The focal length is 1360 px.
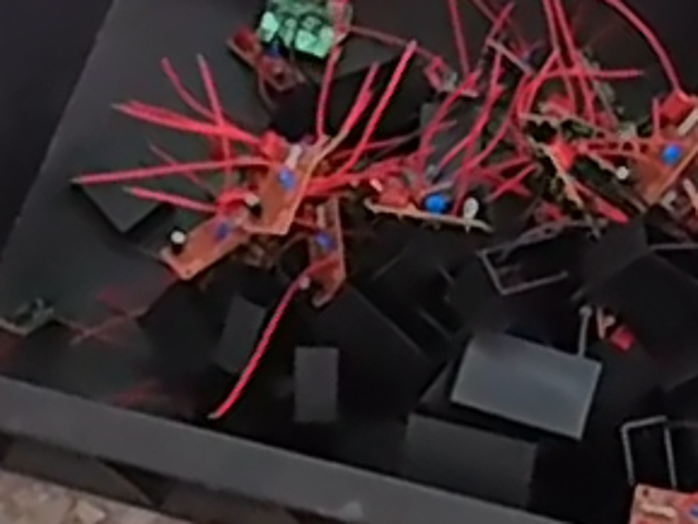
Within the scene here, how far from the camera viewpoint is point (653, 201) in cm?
49.3

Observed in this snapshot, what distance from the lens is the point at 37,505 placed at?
0.672 m

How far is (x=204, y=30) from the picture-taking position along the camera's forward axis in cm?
74.1

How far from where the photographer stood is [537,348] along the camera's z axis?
1.591 feet

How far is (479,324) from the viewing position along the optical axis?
504 mm

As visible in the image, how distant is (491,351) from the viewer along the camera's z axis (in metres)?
0.487

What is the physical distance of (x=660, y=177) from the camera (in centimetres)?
49.0

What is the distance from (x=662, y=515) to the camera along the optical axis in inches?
18.35

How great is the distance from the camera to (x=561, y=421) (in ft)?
1.576
